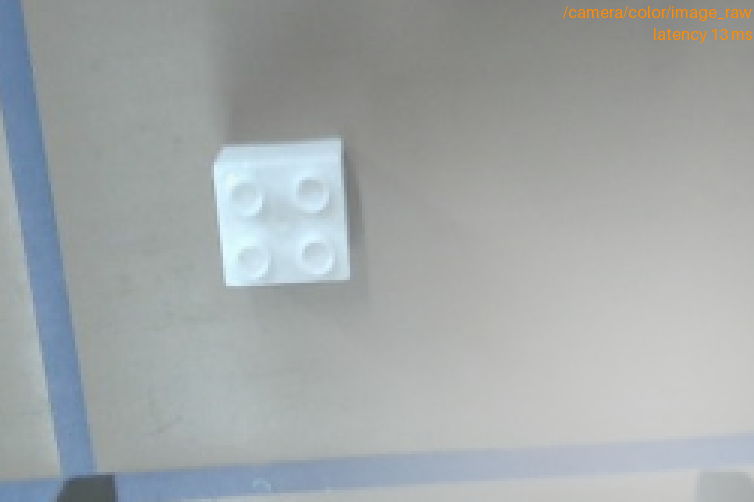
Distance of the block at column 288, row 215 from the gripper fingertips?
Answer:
8.8 cm
